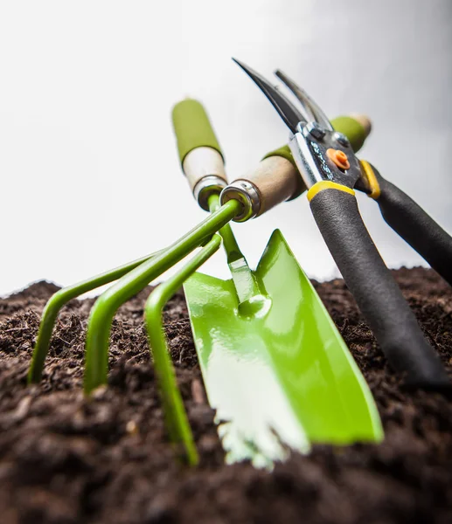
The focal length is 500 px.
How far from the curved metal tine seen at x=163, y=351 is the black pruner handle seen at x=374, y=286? approximately 0.105 m
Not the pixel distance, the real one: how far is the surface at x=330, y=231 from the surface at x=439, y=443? approximately 0.120 m
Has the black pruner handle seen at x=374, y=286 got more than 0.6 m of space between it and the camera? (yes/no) no
